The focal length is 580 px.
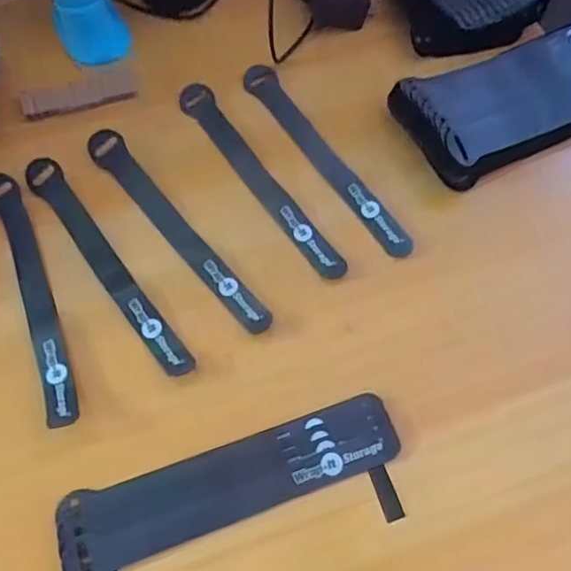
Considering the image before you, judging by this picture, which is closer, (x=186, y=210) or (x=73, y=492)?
(x=73, y=492)

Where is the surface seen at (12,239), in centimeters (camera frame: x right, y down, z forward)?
(-19.8, -3.3, 41.9)

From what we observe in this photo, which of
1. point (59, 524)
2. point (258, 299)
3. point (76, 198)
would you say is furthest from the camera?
point (76, 198)

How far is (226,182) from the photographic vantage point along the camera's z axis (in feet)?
1.423

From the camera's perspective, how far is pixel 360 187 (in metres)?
0.433

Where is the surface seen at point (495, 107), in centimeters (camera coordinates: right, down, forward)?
(16.0, -13.5, 43.6)

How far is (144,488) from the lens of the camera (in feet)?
1.121

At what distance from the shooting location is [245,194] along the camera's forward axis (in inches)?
16.89

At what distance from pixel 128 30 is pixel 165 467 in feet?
1.288

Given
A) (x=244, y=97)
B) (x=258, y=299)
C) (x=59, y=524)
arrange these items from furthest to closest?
(x=244, y=97)
(x=258, y=299)
(x=59, y=524)

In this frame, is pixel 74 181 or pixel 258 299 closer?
pixel 258 299

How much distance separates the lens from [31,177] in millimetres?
434

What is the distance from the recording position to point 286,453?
34.5 centimetres

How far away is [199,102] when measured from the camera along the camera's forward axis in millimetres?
472

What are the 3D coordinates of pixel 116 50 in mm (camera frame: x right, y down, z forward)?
(-152, -211, 518)

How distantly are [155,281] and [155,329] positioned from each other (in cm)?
3.8

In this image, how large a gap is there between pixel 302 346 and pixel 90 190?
7.87 inches

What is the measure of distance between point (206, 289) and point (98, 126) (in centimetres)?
17.1

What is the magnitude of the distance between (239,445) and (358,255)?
15.4cm

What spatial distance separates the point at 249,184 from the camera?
1.421 ft

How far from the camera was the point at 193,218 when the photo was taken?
423 mm

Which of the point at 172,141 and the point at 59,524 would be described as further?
the point at 172,141

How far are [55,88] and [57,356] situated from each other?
0.244m
